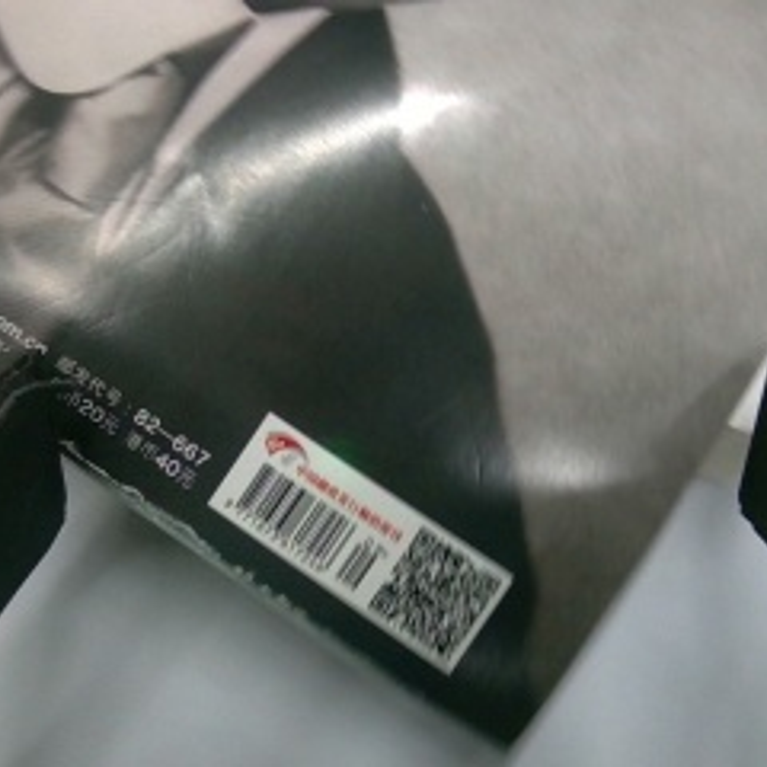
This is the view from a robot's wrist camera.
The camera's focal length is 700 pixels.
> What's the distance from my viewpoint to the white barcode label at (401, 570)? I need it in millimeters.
84 mm.
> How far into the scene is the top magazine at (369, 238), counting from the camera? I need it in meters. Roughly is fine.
0.09 m.
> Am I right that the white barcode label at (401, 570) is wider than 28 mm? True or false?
False.
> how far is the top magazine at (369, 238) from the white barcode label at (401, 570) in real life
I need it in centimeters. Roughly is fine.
4 cm.
